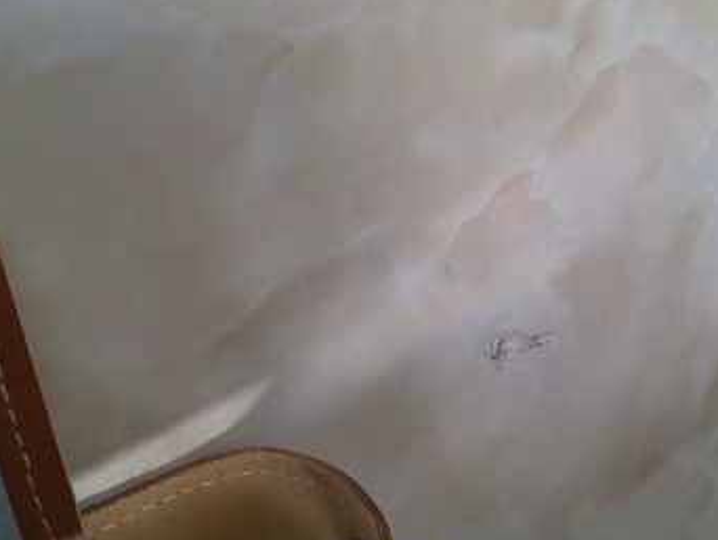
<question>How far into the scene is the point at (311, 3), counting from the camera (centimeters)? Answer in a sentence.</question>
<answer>The estimated depth of the point at (311, 3) from the camera is 10.2 centimeters.</answer>
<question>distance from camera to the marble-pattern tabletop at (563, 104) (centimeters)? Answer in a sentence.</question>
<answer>Seen from the camera, the marble-pattern tabletop at (563, 104) lies at a depth of 13.2 centimeters.</answer>
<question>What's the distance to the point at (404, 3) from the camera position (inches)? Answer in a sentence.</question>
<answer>The point at (404, 3) appears at a camera distance of 4.3 inches.</answer>
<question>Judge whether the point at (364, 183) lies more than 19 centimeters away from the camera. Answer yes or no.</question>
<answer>No</answer>
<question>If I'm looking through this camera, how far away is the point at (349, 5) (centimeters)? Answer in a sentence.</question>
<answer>The depth of the point at (349, 5) is 10.5 centimeters.</answer>
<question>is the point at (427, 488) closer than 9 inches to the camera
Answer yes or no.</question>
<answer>Yes</answer>
